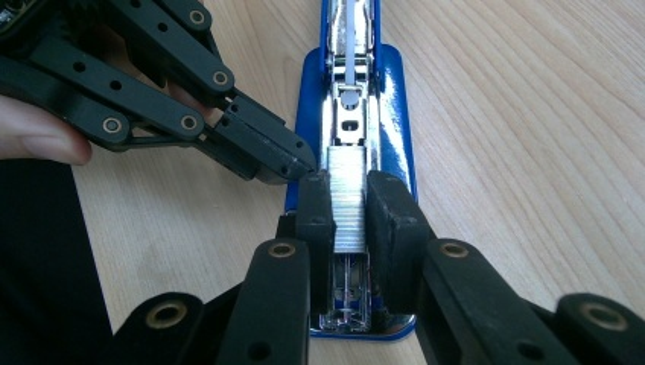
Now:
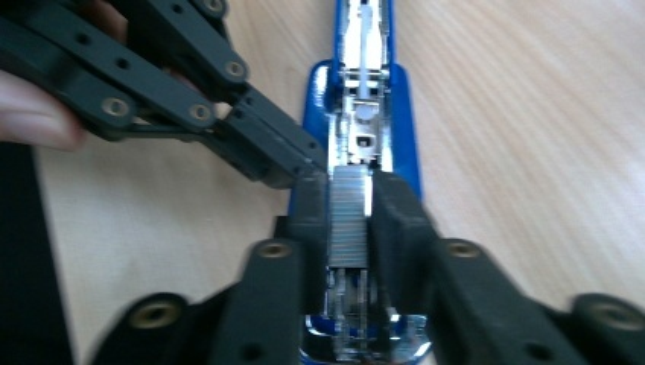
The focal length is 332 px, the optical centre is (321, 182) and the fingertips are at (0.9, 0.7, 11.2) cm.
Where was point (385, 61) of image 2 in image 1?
[370, 46]
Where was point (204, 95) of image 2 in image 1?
[198, 102]
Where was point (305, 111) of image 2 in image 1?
[299, 99]
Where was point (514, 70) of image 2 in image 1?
[514, 42]
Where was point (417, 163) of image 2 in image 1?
[409, 144]
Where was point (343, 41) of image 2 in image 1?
[329, 29]
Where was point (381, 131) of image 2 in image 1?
[366, 114]
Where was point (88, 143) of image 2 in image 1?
[96, 155]
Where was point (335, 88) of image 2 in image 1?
[324, 76]
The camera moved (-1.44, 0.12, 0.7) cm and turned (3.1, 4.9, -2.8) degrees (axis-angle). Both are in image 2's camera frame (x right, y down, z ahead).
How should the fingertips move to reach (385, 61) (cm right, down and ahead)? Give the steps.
In image 1: (370, 46)
Lens distortion: small
With the camera's turn undone = (370, 46) rotated by (-3.1, -4.9, 2.8) degrees = (347, 69)
Disparity in x = 347 - 385 = -38 px
Pixels from centre = 347 - 321 = 26 px
Depth = (focal length × move right - pixels from centre × move ahead) / disparity = (332 × (-1.44) - 26 × 0.7) / (-38) = (-478.08 - 18.2) / (-38) = -496.28 / (-38) = 13.1 cm
Right of the camera = (x - centre x) × depth / focal length = (385 - 321) × 13.1 / 332 = 2.5 cm
Down from the camera = (y - centre y) × depth / focal length = (61 - 182) × 13.1 / 332 = -4.8 cm
From the fingertips = (right, down, depth) - fingertips = (2.5, -4.8, 13.1) - (0.9, 0.7, 11.2) = (1.6, -5.5, 1.9) cm
Would closing now pinch that exact spot? no
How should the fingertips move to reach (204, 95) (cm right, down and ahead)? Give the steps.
In image 1: (198, 102)
Lens distortion: small
With the camera's turn undone = (198, 102) rotated by (-3.1, -4.9, 2.8) degrees = (170, 112)
Disparity in x = 170 - 204 = -34 px
Pixels from centre = 170 - 321 = -151 px
Depth = (focal length × move right - pixels from centre × move ahead) / disparity = (332 × (-1.44) - (-151) × 0.7) / (-34) = (-478.08 - (-105.7)) / (-34) = -372.38 / (-34) = 11.0 cm
Right of the camera = (x - centre x) × depth / focal length = (204 - 321) × 11.0 / 332 = -3.9 cm
Down from the camera = (y - centre y) × depth / focal length = (95 - 182) × 11.0 / 332 = -2.9 cm
From the fingertips = (right, down, depth) - fingertips = (-3.9, -2.9, 11.0) - (0.9, 0.7, 11.2) = (-4.8, -3.6, -0.2) cm
Would closing now pinch that exact spot? no
